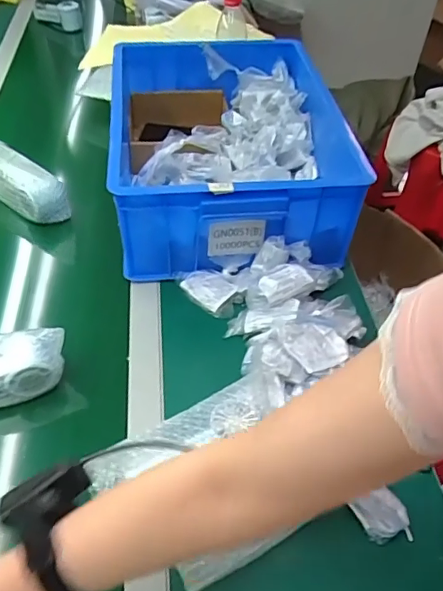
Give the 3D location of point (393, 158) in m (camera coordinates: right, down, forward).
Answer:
(0.469, -0.373, 1.409)

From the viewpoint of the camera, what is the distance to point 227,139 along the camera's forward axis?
33.45 inches

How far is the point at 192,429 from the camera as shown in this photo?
506 millimetres

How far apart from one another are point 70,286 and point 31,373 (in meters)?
0.367

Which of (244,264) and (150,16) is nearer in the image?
(244,264)

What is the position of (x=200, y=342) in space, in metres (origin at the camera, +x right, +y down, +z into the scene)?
(-0.029, 0.065, 0.682)

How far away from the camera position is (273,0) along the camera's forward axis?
146.3 centimetres

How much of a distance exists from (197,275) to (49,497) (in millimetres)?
425

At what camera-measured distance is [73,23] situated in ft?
4.499

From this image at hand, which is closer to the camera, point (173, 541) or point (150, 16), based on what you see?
point (173, 541)

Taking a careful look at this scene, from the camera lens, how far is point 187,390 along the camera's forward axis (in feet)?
2.183

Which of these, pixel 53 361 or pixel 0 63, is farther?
pixel 0 63

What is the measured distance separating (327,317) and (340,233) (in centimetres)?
15.1

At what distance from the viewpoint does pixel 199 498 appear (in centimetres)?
32.0

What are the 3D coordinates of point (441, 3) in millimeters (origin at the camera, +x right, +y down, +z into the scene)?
(968, -1282, 2308)

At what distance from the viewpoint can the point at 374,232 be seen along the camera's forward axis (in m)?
1.454

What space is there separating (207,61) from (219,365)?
0.565 m

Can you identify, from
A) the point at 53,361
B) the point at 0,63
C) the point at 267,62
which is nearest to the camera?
the point at 53,361

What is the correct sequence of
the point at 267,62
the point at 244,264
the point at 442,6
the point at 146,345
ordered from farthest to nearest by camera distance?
the point at 442,6
the point at 267,62
the point at 244,264
the point at 146,345

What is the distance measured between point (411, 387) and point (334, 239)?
519 millimetres

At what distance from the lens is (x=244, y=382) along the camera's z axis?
55.9 centimetres

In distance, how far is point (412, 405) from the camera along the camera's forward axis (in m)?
0.235

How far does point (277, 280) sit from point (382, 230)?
2.910 ft
